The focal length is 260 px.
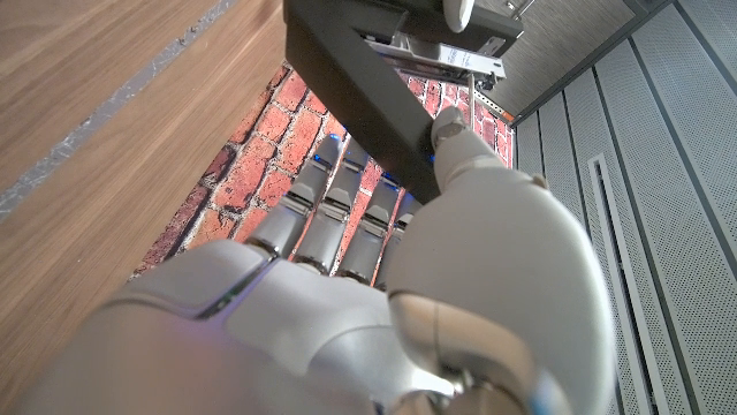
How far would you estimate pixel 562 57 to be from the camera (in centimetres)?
168.1

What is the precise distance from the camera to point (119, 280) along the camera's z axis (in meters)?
0.387

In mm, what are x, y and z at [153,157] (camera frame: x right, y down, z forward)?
(-297, -74, 346)

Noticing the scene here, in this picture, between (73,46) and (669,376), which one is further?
(669,376)

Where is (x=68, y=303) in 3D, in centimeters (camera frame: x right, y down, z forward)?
(-36.7, 9.7, 30.8)

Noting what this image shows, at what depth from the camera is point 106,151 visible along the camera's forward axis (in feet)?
0.884

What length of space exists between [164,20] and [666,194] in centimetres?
165.6

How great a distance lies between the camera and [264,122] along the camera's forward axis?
0.608 m

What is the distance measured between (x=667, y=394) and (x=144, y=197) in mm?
1508

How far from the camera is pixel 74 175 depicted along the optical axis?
0.247m

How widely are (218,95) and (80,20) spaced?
251 millimetres

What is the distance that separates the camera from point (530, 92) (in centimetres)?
194.8

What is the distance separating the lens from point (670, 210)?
1.036 meters

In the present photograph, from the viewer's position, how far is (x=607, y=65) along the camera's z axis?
1549mm

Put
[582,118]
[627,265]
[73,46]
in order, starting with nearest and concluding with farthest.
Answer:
[73,46] → [627,265] → [582,118]

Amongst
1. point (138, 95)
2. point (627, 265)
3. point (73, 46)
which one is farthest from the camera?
point (627, 265)

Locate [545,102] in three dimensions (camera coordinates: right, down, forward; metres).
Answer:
(1.289, -0.792, 1.917)

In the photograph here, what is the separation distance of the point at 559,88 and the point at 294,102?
6.556 feet

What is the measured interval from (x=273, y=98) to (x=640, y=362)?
147.7cm

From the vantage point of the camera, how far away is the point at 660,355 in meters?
0.904

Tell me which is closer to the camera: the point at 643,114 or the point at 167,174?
the point at 167,174

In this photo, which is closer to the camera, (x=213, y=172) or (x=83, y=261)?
(x=83, y=261)

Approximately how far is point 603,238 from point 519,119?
121.7 cm
